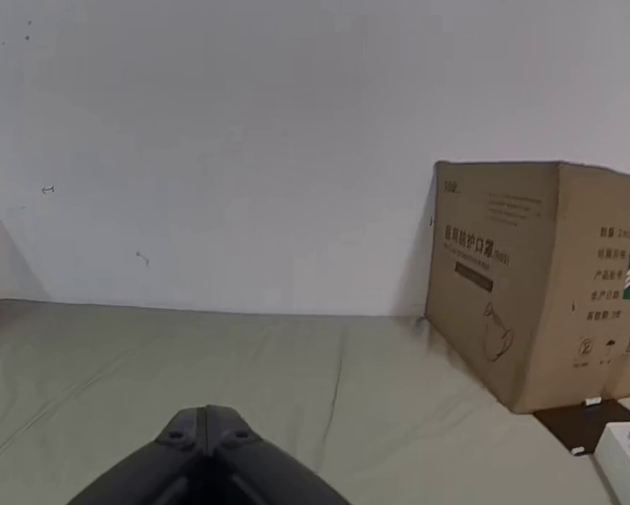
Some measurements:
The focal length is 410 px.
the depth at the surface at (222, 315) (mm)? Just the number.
1195
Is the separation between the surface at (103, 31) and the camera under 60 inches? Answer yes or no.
Yes.
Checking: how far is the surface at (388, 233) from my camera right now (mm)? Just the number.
1265
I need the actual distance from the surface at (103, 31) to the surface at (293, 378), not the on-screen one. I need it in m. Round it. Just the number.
1.16
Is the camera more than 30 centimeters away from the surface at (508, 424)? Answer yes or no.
Yes.
